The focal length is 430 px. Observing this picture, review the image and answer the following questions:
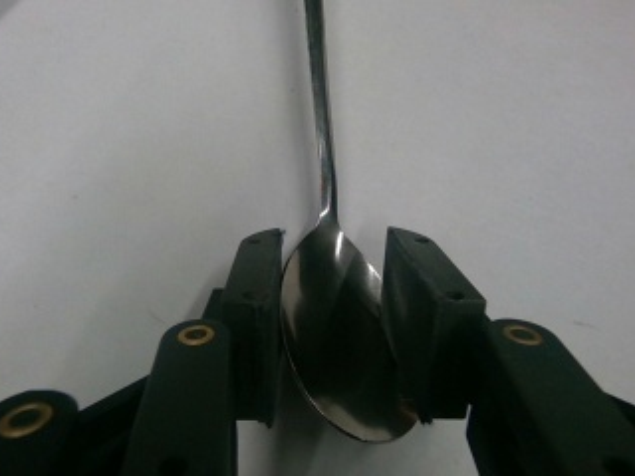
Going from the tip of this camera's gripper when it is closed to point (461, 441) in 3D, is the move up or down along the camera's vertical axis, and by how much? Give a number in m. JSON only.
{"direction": "down", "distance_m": 0.040}

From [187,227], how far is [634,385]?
0.123 m

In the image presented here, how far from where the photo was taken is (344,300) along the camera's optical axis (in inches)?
3.76

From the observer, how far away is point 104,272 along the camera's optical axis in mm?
110

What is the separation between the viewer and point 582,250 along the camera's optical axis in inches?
4.98

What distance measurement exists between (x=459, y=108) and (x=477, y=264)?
0.054m

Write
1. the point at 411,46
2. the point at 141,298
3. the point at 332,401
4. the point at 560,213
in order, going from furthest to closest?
1. the point at 411,46
2. the point at 560,213
3. the point at 141,298
4. the point at 332,401

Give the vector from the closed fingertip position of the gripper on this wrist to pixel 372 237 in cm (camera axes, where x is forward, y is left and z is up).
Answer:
(0.7, -1.1, 0.8)

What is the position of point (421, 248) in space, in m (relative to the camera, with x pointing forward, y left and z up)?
(0.089, -0.021, -0.002)

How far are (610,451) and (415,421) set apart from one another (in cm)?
4.7

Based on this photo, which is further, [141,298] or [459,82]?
[459,82]

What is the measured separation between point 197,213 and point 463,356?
0.259 ft

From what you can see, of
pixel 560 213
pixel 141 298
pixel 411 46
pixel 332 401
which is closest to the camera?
pixel 332 401

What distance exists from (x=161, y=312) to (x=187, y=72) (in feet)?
0.259

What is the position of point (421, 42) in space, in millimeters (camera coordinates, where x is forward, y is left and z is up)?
(153, -36, 69)

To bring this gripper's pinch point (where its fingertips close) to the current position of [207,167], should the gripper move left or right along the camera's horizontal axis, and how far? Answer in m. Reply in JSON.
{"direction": "left", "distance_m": 0.036}

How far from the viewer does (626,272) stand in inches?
4.93

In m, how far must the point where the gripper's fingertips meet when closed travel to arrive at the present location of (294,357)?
0.032

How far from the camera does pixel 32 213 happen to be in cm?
11.4

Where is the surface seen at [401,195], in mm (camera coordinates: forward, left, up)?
(128, -24, 13)

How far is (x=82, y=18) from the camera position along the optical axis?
0.468ft

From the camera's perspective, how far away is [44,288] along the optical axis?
0.107 meters

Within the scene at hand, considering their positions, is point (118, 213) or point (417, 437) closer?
point (417, 437)

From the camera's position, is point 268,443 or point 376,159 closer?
point 268,443

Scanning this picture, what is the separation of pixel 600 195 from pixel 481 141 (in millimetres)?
39

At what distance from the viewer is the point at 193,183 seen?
0.403 feet

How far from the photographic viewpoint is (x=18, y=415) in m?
0.052
